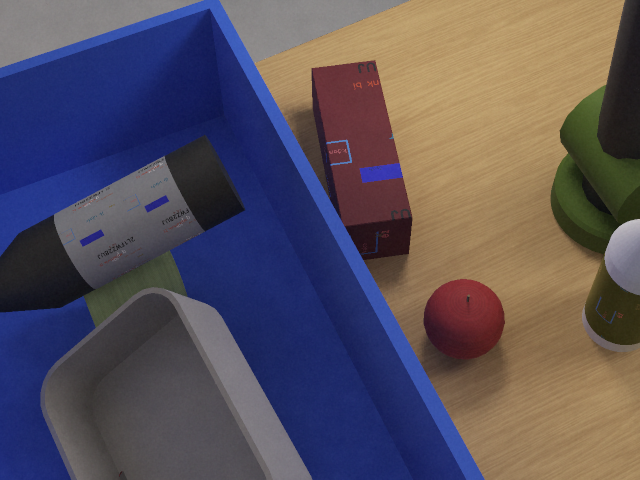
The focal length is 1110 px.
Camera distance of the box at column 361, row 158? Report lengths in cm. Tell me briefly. Around 111.7 cm.
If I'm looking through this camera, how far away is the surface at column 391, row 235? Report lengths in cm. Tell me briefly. 110.1 cm, roughly.
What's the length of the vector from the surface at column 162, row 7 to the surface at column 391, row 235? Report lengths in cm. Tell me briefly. Approximately 129.9 cm.
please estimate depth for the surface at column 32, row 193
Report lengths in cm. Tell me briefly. The camera is 118.0 cm from the surface at column 32, row 193.
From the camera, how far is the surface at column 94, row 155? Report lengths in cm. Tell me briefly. About 119.4 cm.
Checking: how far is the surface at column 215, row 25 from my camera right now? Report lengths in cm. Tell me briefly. Looks like 109.5 cm.
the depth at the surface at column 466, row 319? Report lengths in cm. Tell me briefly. Roughly 101.9 cm.
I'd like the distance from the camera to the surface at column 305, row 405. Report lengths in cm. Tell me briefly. About 104.6 cm.
